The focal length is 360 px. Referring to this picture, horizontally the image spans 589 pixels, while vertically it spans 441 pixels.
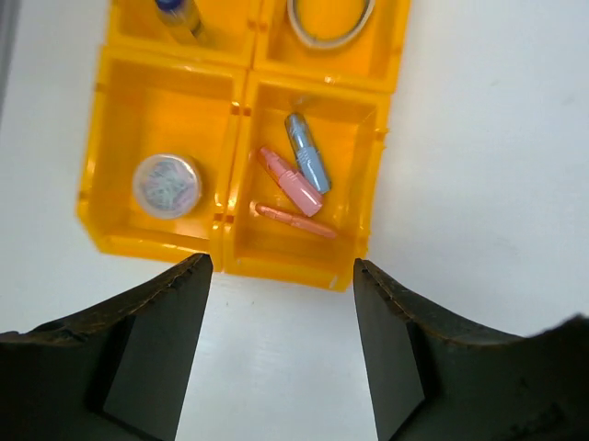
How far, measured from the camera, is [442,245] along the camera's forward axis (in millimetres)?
383

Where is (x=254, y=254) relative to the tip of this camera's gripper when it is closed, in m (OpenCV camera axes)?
(-0.032, 0.013, 0.195)

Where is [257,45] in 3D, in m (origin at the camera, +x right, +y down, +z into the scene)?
(-0.030, -0.144, 0.290)

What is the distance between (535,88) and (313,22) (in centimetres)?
24.3

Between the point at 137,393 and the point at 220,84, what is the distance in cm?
28.1

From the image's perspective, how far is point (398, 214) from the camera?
0.380m

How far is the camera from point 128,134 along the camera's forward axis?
0.335m

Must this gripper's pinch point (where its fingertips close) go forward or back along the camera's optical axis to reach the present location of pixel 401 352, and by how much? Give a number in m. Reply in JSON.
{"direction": "back", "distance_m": 0.068}

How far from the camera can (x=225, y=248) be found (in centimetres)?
30.8

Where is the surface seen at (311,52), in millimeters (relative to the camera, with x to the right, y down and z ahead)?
(17, -174, 364)

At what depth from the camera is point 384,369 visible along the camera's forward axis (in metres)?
0.097

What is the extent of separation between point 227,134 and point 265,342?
21.8cm

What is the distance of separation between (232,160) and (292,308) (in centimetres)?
17.2

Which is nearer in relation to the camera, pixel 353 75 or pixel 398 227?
pixel 353 75

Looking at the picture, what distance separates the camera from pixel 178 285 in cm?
11.1

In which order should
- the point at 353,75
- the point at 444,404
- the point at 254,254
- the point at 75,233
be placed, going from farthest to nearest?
1. the point at 75,233
2. the point at 254,254
3. the point at 353,75
4. the point at 444,404

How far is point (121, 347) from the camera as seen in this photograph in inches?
2.97

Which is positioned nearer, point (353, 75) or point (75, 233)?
point (353, 75)

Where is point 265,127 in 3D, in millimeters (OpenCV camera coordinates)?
(-29, -98, 366)

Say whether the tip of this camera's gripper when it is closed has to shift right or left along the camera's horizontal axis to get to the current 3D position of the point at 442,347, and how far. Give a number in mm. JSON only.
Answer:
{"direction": "right", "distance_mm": 31}

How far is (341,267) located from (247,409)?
0.191 metres

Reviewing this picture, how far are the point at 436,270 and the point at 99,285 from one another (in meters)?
0.355

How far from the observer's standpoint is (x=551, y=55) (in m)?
0.376

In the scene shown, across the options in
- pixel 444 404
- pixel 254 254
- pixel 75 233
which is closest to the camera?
pixel 444 404

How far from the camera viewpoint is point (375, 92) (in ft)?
0.969

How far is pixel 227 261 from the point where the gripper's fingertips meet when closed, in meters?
0.185

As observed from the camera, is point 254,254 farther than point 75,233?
No
